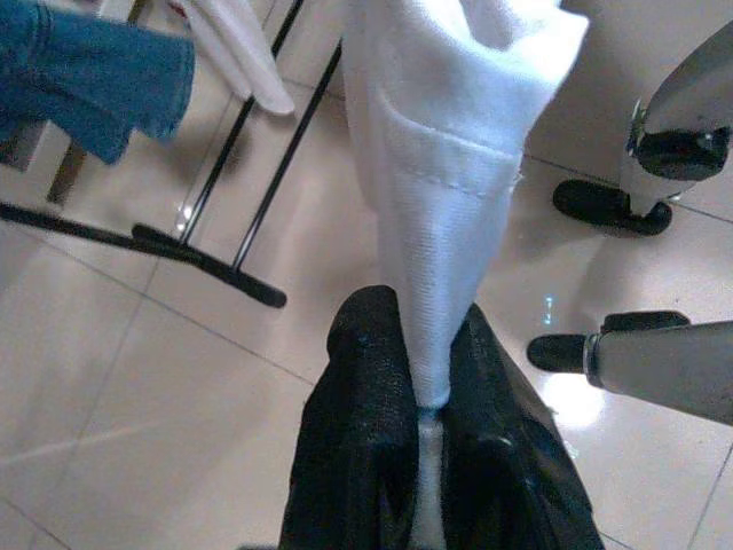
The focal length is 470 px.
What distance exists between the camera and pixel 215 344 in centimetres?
90.4

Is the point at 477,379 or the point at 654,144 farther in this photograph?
the point at 654,144

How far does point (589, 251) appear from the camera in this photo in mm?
769

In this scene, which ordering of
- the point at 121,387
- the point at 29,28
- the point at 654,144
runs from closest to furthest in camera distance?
the point at 29,28, the point at 654,144, the point at 121,387

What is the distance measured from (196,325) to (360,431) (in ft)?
3.04

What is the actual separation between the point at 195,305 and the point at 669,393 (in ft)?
2.65

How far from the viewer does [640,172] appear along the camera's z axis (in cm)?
53.6

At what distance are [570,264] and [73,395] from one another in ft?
3.31

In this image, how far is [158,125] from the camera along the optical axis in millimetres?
453

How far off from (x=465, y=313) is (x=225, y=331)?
0.89 m

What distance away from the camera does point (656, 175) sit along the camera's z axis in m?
0.53

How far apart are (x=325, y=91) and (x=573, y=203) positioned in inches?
20.30

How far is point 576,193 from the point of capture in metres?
0.75

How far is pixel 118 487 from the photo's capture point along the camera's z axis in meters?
0.92

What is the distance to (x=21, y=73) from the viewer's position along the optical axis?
0.41m

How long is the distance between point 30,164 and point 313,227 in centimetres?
59.9

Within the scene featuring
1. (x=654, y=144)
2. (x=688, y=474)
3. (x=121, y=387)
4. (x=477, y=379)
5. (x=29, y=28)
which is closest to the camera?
(x=477, y=379)

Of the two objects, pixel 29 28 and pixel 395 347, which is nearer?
pixel 395 347

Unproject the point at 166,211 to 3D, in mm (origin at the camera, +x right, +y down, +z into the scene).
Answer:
(-435, -148, 980)

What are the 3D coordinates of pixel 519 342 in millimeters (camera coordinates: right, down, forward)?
(248, 102, 771)

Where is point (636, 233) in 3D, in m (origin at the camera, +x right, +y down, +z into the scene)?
(0.437, -0.079, 0.756)

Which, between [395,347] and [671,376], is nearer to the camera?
[395,347]

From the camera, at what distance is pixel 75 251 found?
100.1cm
